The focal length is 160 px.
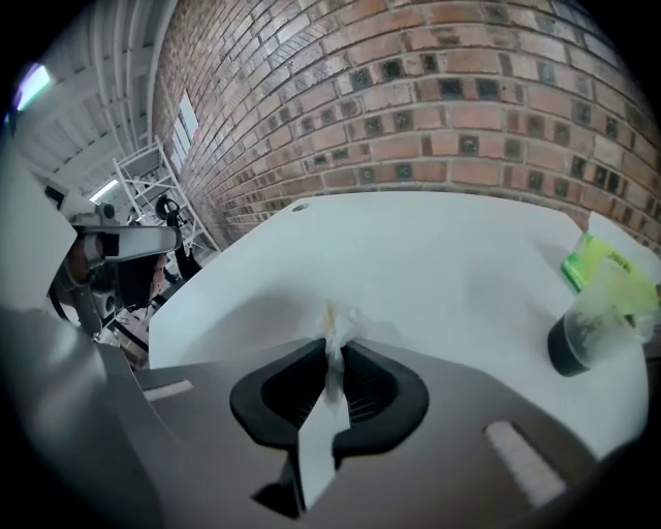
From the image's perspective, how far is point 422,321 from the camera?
4.93 inches

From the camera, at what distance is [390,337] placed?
131 mm

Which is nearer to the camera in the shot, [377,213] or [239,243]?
[377,213]

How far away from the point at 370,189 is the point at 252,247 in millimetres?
351

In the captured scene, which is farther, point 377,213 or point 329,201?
point 329,201

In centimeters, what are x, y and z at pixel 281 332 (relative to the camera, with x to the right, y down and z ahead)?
(-5.6, 7.8, 15.8)

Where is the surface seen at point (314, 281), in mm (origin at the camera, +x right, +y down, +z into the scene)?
(-24, 27, 204)

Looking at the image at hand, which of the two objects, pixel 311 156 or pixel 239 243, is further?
pixel 311 156

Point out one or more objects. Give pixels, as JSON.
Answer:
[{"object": "metal rack", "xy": [153, 170]}, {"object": "tissue", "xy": [338, 324]}]

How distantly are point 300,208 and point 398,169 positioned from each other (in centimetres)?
29.9

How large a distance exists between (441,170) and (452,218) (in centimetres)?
15.6

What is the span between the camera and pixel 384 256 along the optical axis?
203mm

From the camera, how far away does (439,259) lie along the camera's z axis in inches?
6.73

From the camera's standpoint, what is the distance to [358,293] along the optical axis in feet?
0.56

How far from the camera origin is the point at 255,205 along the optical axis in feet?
2.54

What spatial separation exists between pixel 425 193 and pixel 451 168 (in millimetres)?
86

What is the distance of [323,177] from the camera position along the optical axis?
468mm

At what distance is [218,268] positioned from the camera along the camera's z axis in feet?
1.02
